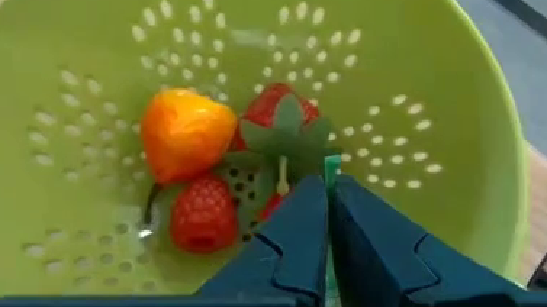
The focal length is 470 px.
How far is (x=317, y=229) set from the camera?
7.8 cm

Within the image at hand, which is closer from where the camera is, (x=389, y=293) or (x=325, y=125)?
(x=389, y=293)

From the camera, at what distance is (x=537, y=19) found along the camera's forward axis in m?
1.49

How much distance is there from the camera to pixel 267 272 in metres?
0.06

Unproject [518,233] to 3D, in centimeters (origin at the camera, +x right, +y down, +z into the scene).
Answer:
(6.1, 2.0, 11.7)

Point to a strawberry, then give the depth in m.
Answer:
(279, 118), 0.162 m

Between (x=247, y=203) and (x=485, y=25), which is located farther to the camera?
(x=485, y=25)

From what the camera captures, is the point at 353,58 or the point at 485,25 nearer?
the point at 353,58

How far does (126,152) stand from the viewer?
0.17 m

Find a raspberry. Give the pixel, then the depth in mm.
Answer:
[205, 213], 156 mm

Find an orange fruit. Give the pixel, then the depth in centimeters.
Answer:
(186, 132), 15.5 centimeters

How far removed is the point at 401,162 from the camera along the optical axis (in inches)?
6.53

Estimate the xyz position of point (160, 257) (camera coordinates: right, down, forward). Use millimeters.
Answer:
(-37, 34, 161)

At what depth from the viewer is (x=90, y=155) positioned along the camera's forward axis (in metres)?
0.16

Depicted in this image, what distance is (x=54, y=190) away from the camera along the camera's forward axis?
0.15m

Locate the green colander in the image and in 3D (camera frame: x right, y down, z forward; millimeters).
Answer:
[440, 94], at (54, -19, 150)

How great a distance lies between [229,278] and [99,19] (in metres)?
0.12

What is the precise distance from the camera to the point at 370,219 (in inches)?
3.23

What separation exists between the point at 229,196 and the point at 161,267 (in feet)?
0.10

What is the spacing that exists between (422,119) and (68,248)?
4.68 inches

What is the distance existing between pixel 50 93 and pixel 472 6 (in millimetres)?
1588
